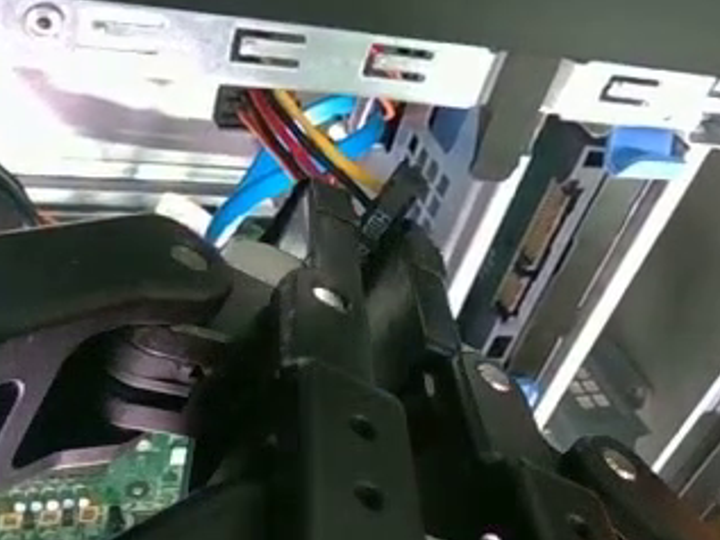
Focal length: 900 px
- Can you tell if the spot at pixel x=712, y=334 is closer to the camera than the spot at pixel x=26, y=232? Write 1 for yes and 0 for no.
- 0
- Estimate the distance from the camera to the spot at pixel x=400, y=423. [mm] Tell me briefly.
- Maybe 99 millimeters.
- depth of the spot at pixel x=453, y=364
[mm] Tell me briefly.
- Looks like 133 millimeters.
- Depth reading at the spot at pixel x=182, y=429, in mm? Tell me briefly.
- Around 113 millimeters.
